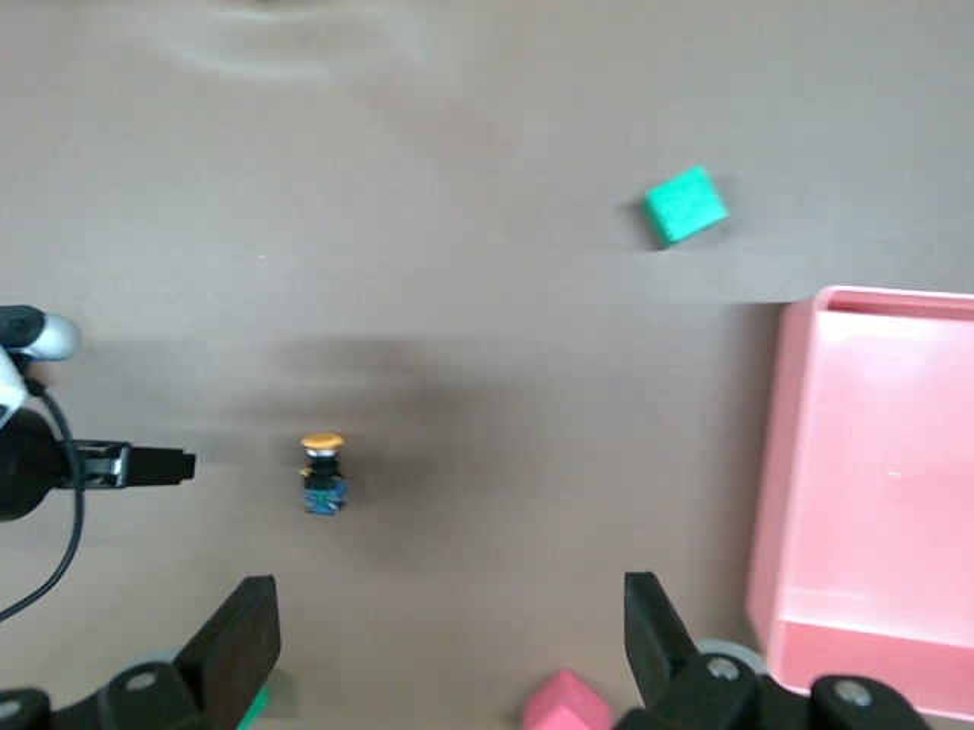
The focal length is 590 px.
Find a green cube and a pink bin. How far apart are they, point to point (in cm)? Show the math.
Green cube: pixel (685, 206), depth ≈ 49.5 cm
Pink bin: pixel (860, 589), depth ≈ 54.4 cm
Difference in the image plane ≈ 38.8 cm
Depth difference = 54.4 − 49.5 = 4.9 cm
Distance = √(difference in the image plane² + depth difference²) = √(38.8² + 4.9²) = 39.1 cm
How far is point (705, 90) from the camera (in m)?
0.528
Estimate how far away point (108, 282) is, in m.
0.634
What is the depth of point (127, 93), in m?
0.612
